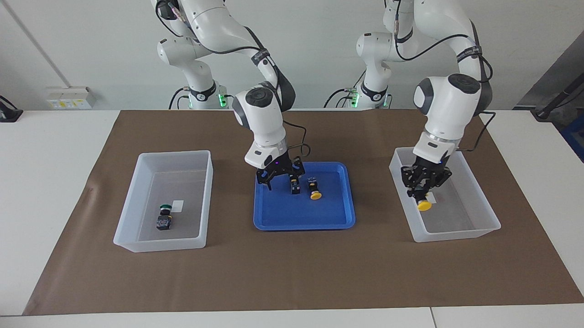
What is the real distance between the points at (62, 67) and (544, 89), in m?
3.492
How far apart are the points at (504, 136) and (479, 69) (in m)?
0.654
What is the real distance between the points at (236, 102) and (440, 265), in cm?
78.0
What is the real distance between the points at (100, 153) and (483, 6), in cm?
201.9
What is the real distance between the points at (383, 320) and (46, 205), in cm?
113.2
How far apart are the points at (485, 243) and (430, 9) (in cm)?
73.3
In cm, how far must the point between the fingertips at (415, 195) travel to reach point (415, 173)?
10.1
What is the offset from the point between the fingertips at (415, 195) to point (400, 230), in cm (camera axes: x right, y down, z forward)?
-1.2, 12.6, 8.9
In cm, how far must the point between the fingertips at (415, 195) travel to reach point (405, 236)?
16.1
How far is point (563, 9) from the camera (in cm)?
155.9
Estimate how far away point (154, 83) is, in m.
1.842
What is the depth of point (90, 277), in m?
0.820
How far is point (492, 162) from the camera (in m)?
1.103
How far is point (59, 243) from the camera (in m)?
0.871
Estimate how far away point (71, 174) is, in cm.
102.1
